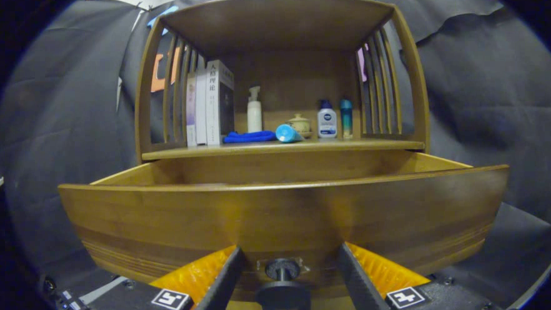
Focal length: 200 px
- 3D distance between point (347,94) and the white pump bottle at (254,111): 32.3cm
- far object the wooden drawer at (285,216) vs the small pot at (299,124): the small pot
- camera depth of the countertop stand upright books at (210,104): 51.5cm
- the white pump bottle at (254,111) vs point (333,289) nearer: point (333,289)
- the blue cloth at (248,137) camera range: 53.9cm
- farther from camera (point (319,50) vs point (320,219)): point (319,50)
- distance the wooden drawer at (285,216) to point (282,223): 0.6cm
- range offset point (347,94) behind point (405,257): 51.7cm
